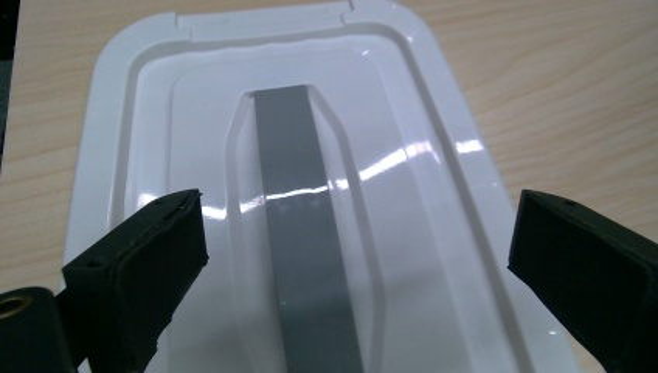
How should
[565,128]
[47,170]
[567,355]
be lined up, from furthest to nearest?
1. [565,128]
2. [47,170]
3. [567,355]

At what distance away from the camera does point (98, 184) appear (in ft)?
0.455

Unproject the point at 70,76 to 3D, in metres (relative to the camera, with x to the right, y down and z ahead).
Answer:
(-0.131, -0.056, 0.169)

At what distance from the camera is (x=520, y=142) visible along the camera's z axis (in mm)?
164

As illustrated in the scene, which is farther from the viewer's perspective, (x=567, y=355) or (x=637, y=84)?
(x=637, y=84)

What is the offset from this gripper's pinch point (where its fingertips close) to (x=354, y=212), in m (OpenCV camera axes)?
(0.001, 0.003, 0.026)

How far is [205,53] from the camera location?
0.171 metres

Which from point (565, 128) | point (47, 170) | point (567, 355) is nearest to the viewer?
point (567, 355)

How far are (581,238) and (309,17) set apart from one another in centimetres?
16.3

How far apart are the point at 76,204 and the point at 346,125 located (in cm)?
11.8

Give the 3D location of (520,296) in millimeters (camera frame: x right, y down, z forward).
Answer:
(75, 43, 132)

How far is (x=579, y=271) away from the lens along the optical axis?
0.071 meters

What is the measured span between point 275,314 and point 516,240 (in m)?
0.087

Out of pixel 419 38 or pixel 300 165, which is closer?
pixel 300 165

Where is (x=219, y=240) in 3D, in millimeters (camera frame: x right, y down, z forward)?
(-44, 21, 135)

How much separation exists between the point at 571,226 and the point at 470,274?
68 millimetres

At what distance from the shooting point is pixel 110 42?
168 millimetres

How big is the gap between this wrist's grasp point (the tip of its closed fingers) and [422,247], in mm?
41

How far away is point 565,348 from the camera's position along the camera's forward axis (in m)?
0.126

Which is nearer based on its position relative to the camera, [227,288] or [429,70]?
[227,288]

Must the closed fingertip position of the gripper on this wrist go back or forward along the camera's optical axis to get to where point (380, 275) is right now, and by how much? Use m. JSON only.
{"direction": "forward", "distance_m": 0.020}

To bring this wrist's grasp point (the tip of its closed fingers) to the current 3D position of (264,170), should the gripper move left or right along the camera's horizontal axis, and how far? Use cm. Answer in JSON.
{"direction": "left", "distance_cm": 3.6}

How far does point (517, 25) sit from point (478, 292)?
162 mm

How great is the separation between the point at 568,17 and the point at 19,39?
12.35 inches

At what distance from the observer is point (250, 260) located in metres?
0.134

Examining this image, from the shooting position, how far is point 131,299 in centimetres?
6.0

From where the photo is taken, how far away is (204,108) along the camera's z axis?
0.158m
